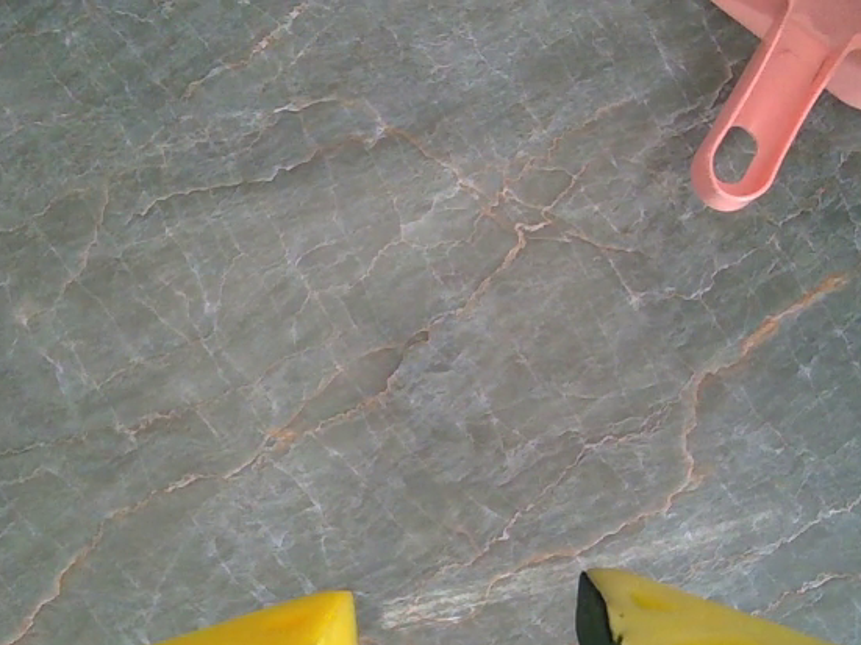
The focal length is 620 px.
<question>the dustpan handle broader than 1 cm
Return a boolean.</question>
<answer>true</answer>
